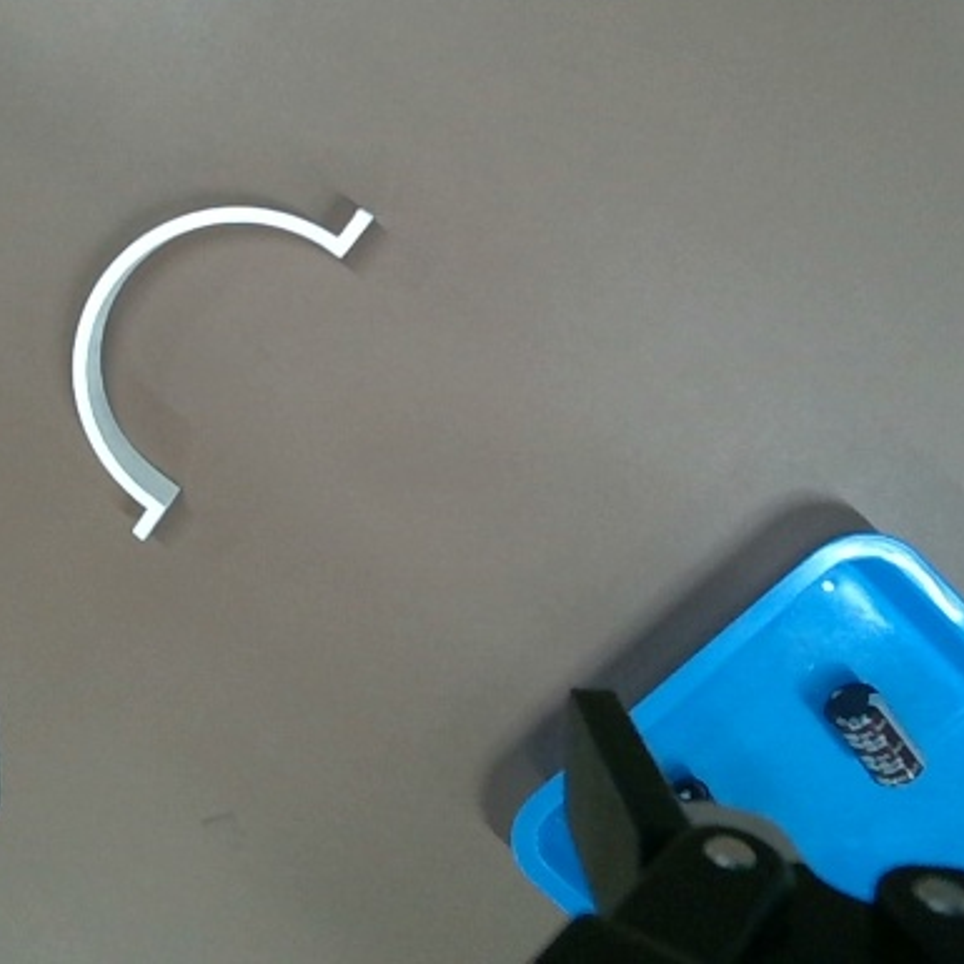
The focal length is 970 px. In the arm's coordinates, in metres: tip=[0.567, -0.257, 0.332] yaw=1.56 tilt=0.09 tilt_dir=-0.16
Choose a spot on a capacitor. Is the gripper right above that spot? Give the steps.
Capacitor: at (860, 712)
Going straight down, the gripper lands at: (329, 379)
Error right in the picture ≈ 0.273 m
Error up in the picture ≈ -0.174 m
Picture right, in the arm's axes = (cos(yaw), sin(yaw)) = (cos(1.56), sin(1.56)) = (0.011, 1.000)
Picture up, in the arm's axes = (-sin(yaw), cos(yaw)) = (-1.000, 0.011)
Move = error right × picture right + error up × picture up = 0.273 × (0.011, 1.000) + (-0.174) × (-1.000, 0.011) = (0.177, 0.271) m
Goal = tip + move = (0.567, -0.257) + (0.177, 0.271) = (0.744, 0.014) m
Distance to move = √(0.177² + 0.271²) = 0.324 m
Lined up (within 0.02 m)? 0.324 ≥ 0.02, so no
